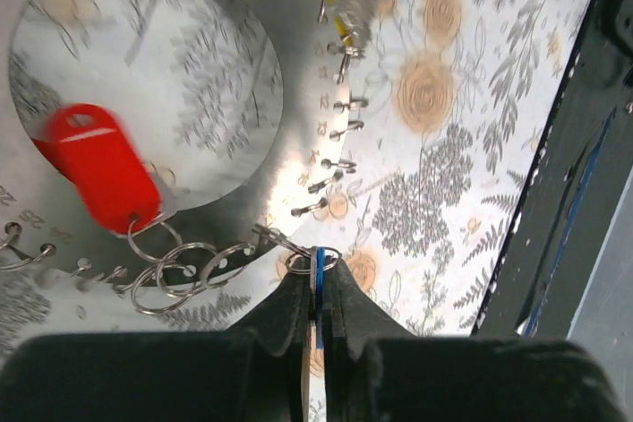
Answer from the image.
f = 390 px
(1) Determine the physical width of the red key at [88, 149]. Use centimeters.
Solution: 2.1
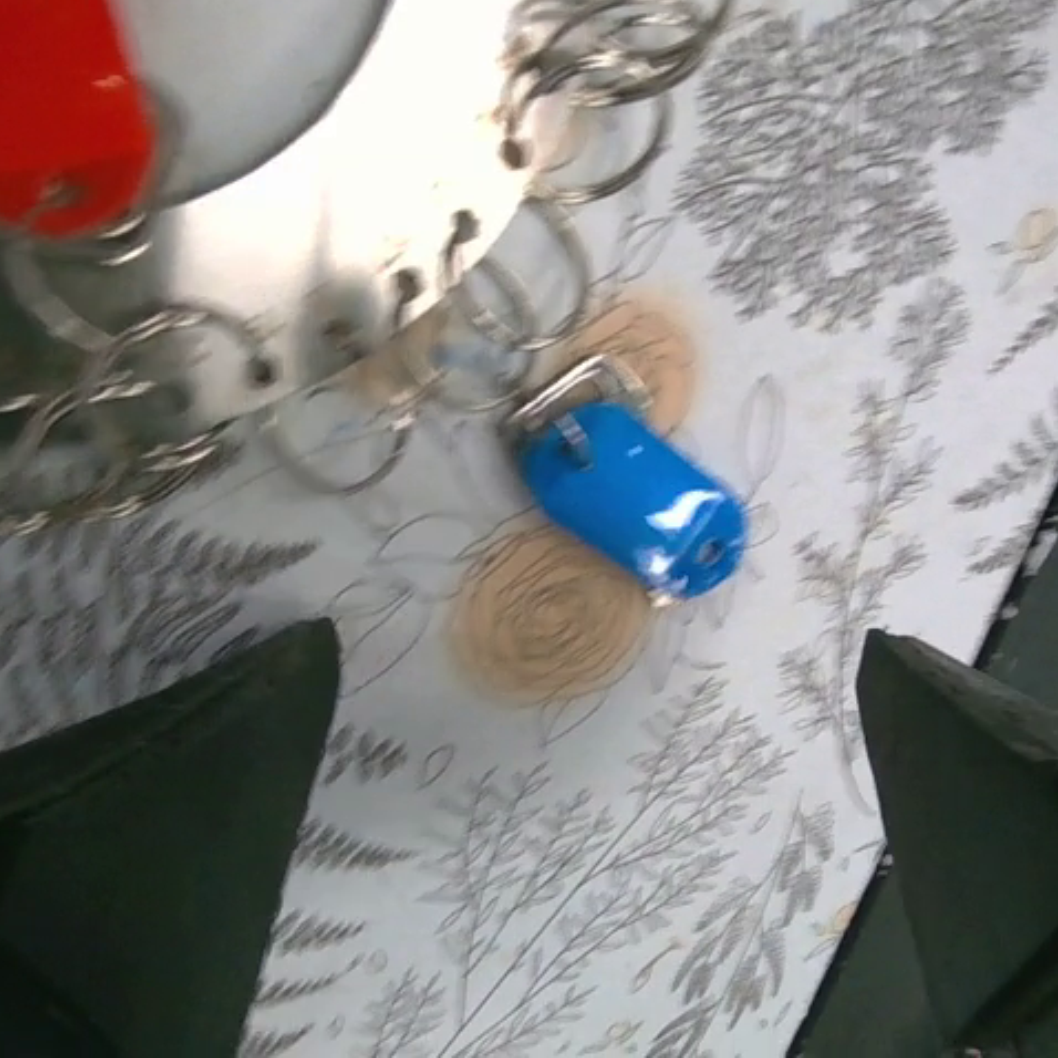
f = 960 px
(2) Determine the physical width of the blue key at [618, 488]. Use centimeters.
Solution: 2.2
